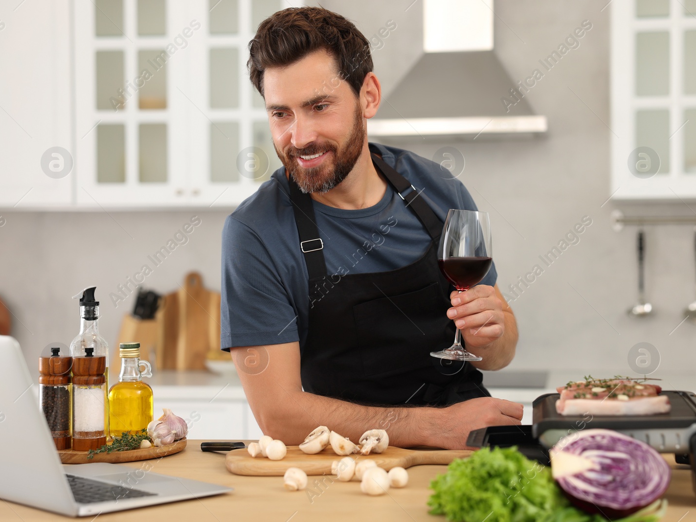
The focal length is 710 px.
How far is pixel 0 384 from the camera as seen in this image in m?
0.92

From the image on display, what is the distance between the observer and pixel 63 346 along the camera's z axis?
11.3 feet

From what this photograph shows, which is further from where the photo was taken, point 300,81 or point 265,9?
point 265,9

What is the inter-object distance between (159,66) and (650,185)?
6.98 ft

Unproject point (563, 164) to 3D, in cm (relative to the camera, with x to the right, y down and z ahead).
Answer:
(100, -45, 325)

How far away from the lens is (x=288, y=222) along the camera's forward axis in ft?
5.53

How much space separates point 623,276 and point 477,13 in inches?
53.0

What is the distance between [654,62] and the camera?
284cm

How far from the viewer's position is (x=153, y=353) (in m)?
3.35

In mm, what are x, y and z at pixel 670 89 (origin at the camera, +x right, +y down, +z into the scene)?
(1294, -687, 2827)

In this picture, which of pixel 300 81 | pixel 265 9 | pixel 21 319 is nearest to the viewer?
pixel 300 81

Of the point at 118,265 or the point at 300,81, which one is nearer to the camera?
the point at 300,81

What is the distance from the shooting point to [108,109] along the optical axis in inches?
123

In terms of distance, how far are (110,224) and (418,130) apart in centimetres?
167

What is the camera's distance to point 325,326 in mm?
1658

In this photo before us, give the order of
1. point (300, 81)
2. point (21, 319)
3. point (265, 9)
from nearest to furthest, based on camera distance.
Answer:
point (300, 81) → point (265, 9) → point (21, 319)

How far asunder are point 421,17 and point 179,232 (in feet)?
5.16

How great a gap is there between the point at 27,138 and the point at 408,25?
182 cm

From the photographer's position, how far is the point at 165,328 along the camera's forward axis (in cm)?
337

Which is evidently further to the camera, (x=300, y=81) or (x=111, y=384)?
(x=111, y=384)

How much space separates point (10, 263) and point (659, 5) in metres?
3.26

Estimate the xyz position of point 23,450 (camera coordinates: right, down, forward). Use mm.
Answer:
(-426, 249, 929)

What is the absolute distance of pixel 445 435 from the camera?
134cm
